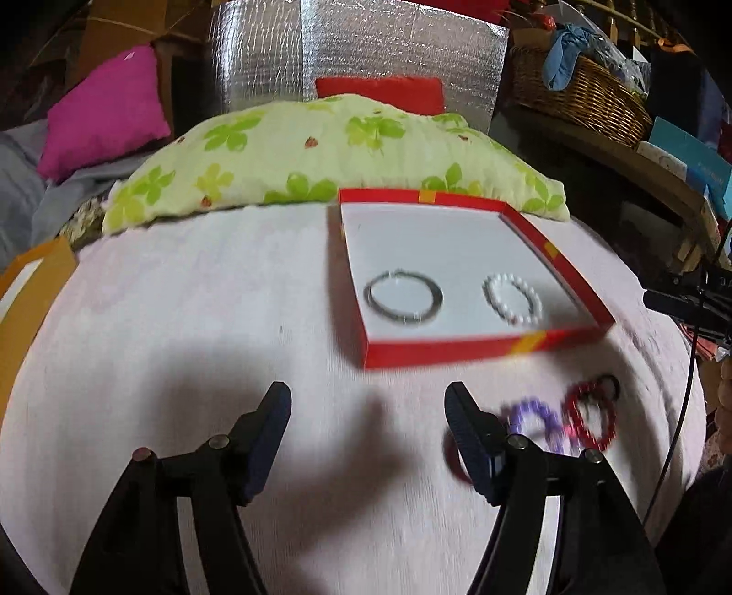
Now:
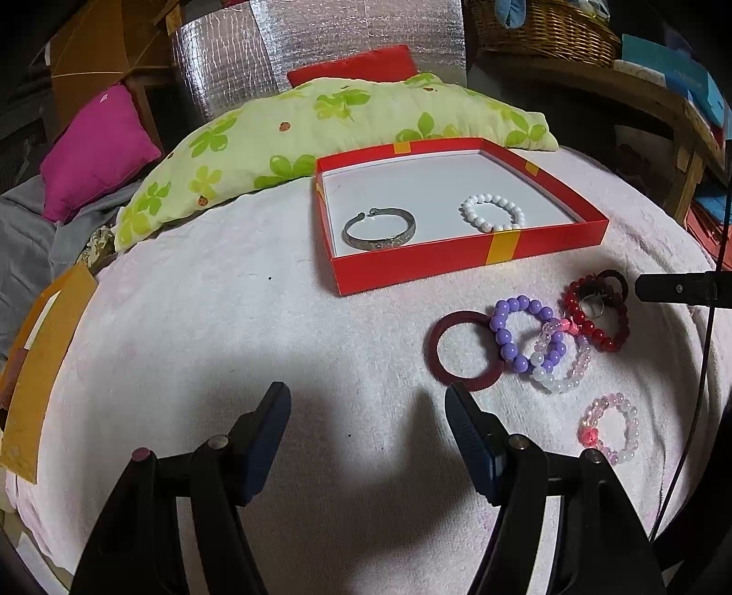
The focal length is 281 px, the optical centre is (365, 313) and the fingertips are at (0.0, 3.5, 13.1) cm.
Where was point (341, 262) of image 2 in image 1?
[376, 346]
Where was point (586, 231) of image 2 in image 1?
[594, 331]
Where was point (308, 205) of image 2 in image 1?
[324, 242]
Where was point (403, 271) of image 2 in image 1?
[429, 357]
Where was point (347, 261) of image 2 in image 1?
[382, 346]
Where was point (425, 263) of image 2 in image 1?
[449, 352]
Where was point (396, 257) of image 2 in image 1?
[426, 345]
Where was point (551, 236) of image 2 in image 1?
[567, 337]
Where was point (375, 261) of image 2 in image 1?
[406, 346]
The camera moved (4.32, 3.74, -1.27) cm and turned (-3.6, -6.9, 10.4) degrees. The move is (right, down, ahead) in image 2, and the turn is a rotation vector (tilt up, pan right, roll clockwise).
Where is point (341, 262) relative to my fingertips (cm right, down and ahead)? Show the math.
Same point in image 1: (376, 346)
Lens distortion: small
With the camera's turn undone = (376, 346) rotated by (3.6, 6.9, -10.4) degrees = (414, 323)
Disparity in x = 414 - 341 = 73 px
Pixels from centre = 414 - 365 = 49 px
Depth = (focal length * move right - pixels from centre * move ahead) / disparity = (281 * 4.32 - 49 * (-1.27)) / 73 = (1213.92 - (-62.23)) / 73 = 1276.15 / 73 = 17.5 cm
Right of the camera = (x - centre x) * depth / focal length = (341 - 365) * 17.5 / 281 = -1.5 cm
Down from the camera = (y - centre y) * depth / focal length = (262 - 313) * 17.5 / 281 = -3.2 cm
From the fingertips = (right, down, depth) - fingertips = (-1.5, -3.2, 17.5) - (0.0, 3.5, 13.1) = (-1.5, -6.7, 4.4) cm
Between the fingers? no
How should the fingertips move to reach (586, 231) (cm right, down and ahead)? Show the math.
Same point in image 1: (594, 331)
Lens distortion: too large to triangulate
Depth by eye ≈ 18.8 cm
Right of the camera ≈ 19.9 cm
Down from the camera ≈ -7.5 cm
From the fingertips = (right, down, depth) - fingertips = (19.9, -7.5, 18.8) - (0.0, 3.5, 13.1) = (19.9, -11.0, 5.7) cm
Between the fingers? no
